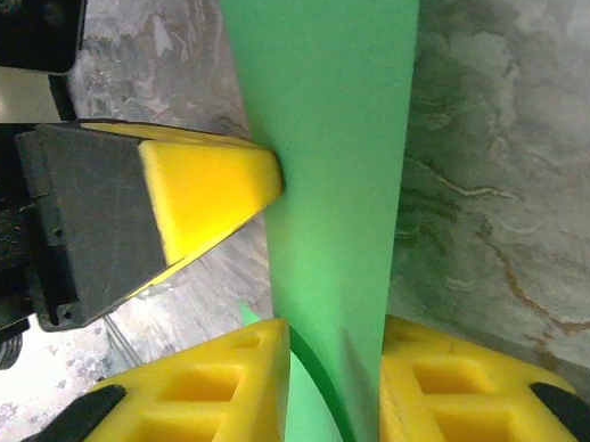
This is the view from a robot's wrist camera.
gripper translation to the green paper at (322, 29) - left by 0.1 cm, then up by 5.8 cm, then forward by 2.9 cm
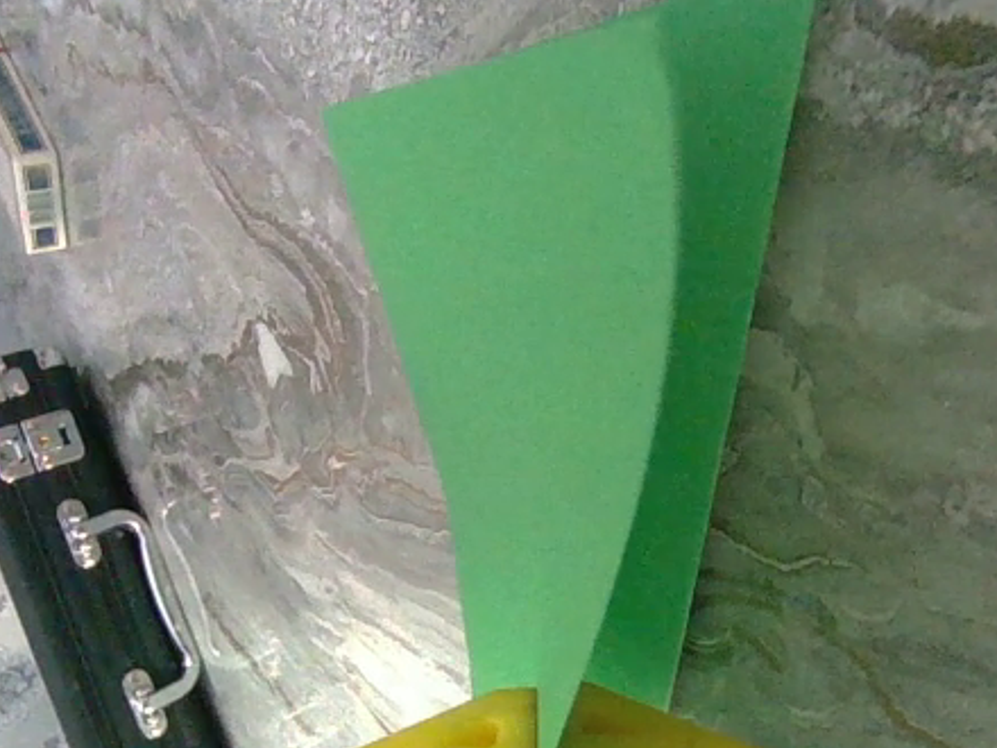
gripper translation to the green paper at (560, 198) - right by 0.3 cm, then up by 4.4 cm, then forward by 5.3 cm
